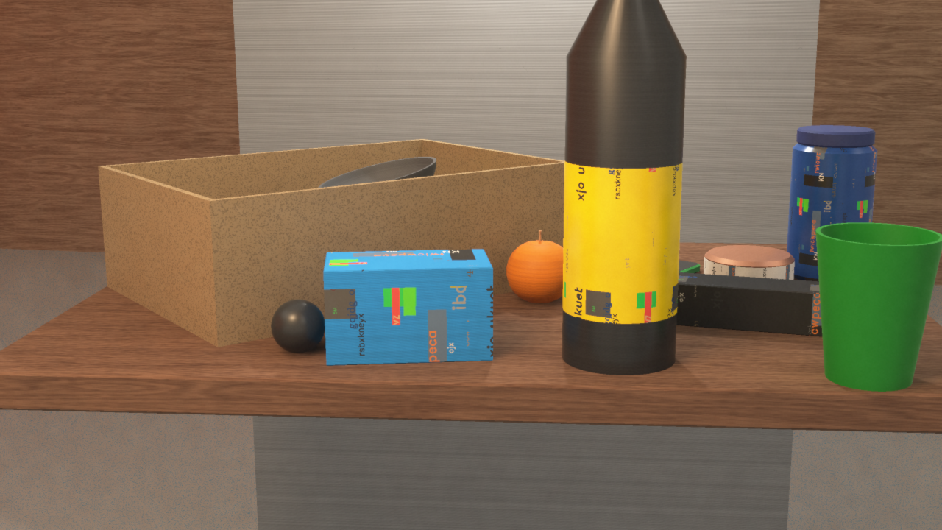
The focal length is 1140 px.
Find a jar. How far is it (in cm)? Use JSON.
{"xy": [828, 187], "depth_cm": 110.1}
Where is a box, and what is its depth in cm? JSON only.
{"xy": [408, 307], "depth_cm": 86.8}
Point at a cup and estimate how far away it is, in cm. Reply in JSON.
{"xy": [874, 301], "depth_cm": 79.0}
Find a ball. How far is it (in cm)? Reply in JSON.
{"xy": [298, 326], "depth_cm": 88.3}
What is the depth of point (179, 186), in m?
1.147
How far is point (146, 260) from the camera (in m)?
1.027
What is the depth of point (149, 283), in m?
1.031
